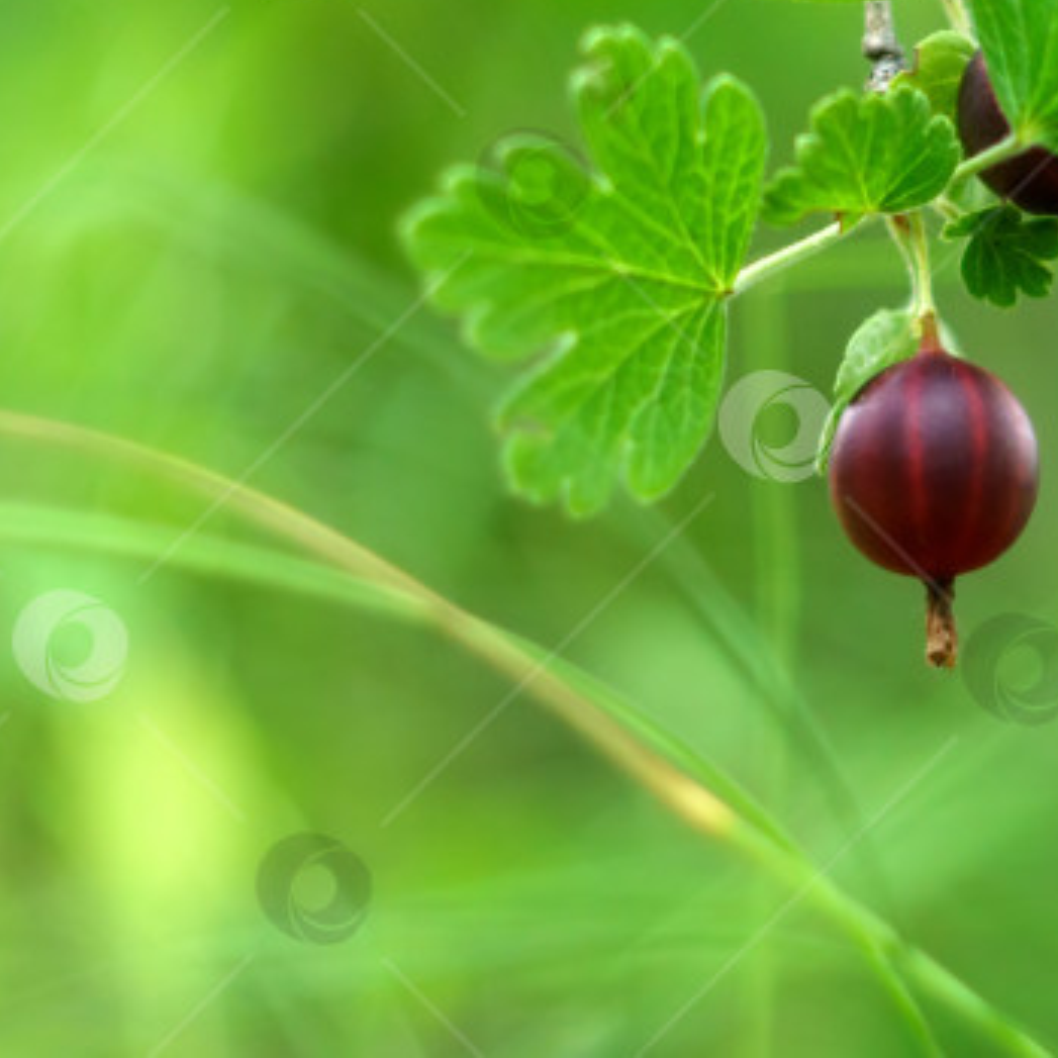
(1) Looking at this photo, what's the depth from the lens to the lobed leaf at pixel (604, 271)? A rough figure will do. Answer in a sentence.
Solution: The camera sees the lobed leaf at pixel (604, 271) at a depth of 9 inches.
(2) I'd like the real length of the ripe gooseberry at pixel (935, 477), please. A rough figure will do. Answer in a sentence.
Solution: The maximum extent of the ripe gooseberry at pixel (935, 477) is roughly 1 inch.
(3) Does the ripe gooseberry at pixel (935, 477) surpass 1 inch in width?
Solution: no
